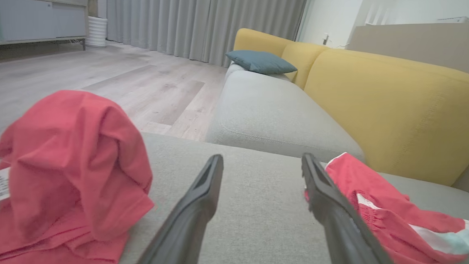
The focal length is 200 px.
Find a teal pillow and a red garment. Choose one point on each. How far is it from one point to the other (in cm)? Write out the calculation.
Teal pillow: at (260, 62), depth: about 161.7 cm
Red garment: at (70, 148), depth: about 16.0 cm
Gap in the image plane: about 66.3 cm
Depth gap = 161.7 - 16.0 = 145.7 cm
Straight-line distance = sqrt(gap in the image plane^2 + depth gap^2) = sqrt(66.3^2 + 145.7^2) = 160.1 cm
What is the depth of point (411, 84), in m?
0.652
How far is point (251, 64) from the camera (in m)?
1.568
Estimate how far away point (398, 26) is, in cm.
117.2
